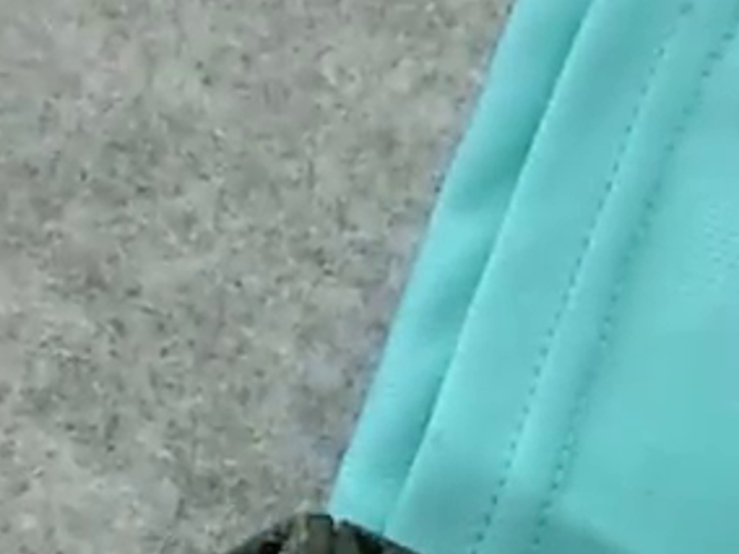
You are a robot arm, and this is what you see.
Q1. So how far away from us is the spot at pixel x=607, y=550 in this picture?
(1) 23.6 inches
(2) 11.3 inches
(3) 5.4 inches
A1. (3)

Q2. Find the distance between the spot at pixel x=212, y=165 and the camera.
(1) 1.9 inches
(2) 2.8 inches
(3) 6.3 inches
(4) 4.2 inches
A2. (3)

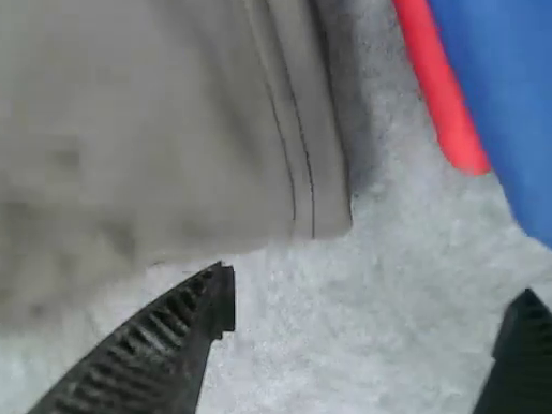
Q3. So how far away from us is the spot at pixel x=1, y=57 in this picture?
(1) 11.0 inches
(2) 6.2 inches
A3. (2)

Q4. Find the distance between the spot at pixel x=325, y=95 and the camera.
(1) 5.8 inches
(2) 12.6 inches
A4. (1)

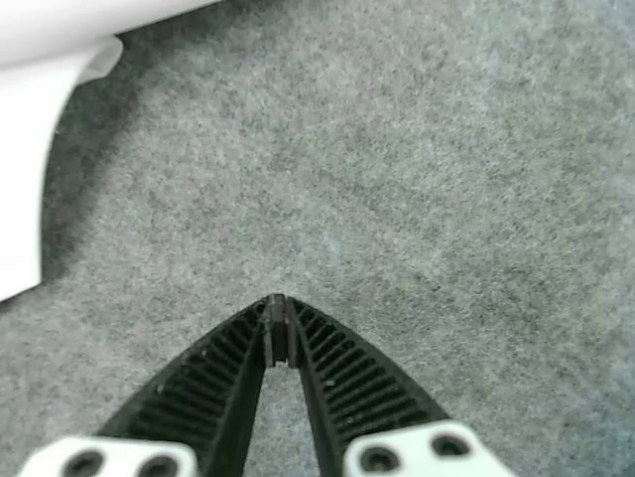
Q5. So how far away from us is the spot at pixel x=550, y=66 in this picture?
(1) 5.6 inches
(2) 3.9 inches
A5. (1)

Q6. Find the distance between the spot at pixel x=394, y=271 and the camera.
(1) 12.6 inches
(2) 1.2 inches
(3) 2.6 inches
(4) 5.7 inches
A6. (4)

